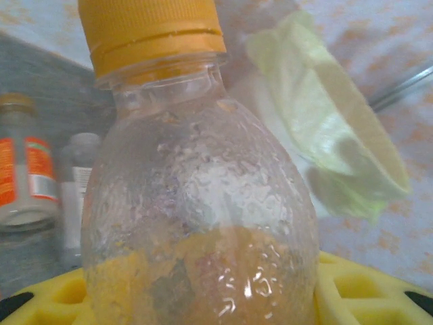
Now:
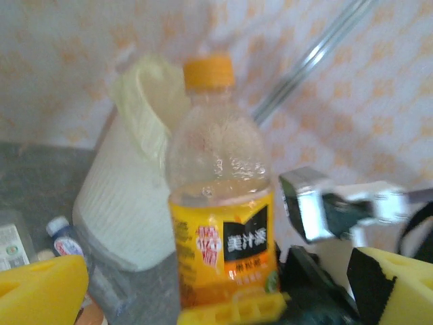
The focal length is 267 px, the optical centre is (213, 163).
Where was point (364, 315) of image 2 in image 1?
on the gripper
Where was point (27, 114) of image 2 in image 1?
hidden
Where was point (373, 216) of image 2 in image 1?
moved
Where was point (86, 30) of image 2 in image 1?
out of view
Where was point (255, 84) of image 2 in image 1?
[372, 77]
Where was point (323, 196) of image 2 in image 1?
moved
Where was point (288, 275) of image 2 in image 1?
moved
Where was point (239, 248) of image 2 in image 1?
moved
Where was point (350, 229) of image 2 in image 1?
moved
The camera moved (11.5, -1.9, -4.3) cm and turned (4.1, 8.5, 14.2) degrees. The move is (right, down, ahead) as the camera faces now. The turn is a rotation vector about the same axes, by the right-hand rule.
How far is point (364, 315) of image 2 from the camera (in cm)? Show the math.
Match in image 1: it moves with the camera, so can't triangulate
Estimated depth ≈ 8.4 cm
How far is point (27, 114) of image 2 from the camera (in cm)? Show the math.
Match in image 1: hidden, so can't triangulate
Estimated depth ≈ 50.0 cm
